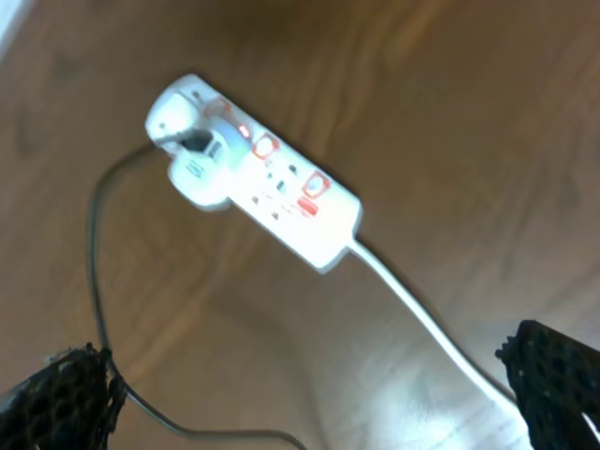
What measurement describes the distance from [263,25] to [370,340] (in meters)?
0.298

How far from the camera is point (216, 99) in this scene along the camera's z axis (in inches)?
13.80

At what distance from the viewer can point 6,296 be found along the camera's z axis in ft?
1.429

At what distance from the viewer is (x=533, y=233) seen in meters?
0.325

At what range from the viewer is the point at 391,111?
1.131 feet

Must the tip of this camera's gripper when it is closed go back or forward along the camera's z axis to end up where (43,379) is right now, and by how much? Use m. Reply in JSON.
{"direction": "back", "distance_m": 0.019}

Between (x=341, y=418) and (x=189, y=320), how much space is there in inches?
6.60

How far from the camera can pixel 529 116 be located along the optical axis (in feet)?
1.057

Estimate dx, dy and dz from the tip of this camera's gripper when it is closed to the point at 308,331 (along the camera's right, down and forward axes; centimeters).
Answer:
(0.9, 6.2, 27.2)

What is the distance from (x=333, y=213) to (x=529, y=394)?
25.5 centimetres

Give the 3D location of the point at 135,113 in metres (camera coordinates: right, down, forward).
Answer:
(-0.162, -0.110, 0.395)

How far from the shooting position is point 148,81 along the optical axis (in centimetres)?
39.1

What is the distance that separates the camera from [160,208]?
39.2cm

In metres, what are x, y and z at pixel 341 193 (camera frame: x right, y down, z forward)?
(0.034, -0.026, 0.334)

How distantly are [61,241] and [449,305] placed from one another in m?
0.385

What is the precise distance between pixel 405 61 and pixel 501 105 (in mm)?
85

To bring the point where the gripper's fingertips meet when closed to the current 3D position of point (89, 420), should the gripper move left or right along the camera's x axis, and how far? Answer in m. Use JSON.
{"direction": "left", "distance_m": 0.045}

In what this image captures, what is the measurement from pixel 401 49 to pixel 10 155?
41.4 centimetres

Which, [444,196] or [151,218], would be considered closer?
[444,196]

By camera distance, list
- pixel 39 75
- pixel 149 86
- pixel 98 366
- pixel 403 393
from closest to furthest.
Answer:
1. pixel 98 366
2. pixel 403 393
3. pixel 149 86
4. pixel 39 75

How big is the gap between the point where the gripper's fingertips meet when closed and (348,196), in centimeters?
24.9

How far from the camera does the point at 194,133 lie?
320 mm

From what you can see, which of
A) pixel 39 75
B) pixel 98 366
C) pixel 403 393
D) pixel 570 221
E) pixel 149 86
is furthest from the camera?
pixel 39 75

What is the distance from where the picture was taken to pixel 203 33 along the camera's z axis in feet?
1.237

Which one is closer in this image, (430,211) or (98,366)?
(98,366)

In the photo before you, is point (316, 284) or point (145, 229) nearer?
point (316, 284)

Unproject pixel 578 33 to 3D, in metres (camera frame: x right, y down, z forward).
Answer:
(0.215, -0.148, 0.313)
